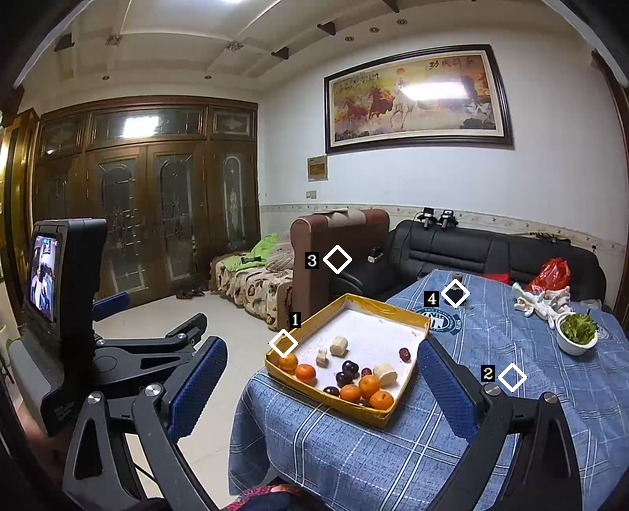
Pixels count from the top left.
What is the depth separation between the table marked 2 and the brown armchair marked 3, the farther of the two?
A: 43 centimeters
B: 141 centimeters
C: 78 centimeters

B

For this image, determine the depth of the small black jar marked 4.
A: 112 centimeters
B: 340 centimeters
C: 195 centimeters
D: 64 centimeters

D

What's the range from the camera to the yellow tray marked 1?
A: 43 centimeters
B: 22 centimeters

A

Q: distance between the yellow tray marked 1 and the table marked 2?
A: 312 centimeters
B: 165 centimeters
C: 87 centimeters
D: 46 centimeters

D

